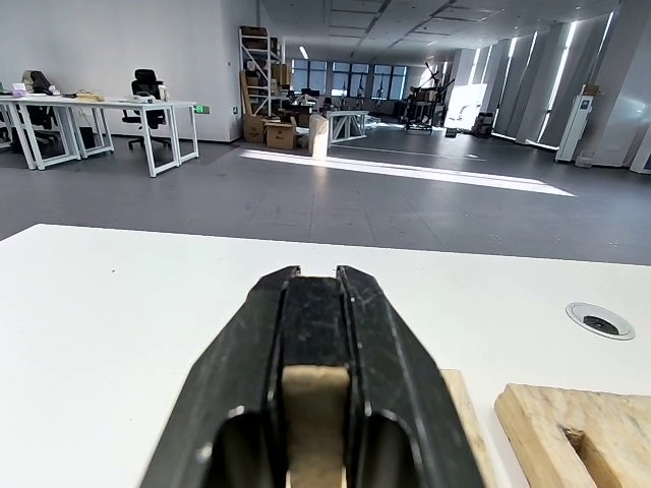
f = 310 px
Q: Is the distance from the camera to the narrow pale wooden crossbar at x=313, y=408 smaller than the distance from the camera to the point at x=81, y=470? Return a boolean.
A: True
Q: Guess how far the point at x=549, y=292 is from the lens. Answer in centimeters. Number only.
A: 35.4
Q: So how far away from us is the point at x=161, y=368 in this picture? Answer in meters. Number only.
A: 0.230
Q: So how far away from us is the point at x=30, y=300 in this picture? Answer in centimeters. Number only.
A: 28.5
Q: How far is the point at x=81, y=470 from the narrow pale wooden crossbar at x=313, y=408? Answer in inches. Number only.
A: 7.4
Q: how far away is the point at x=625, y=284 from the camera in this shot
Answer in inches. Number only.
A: 15.0
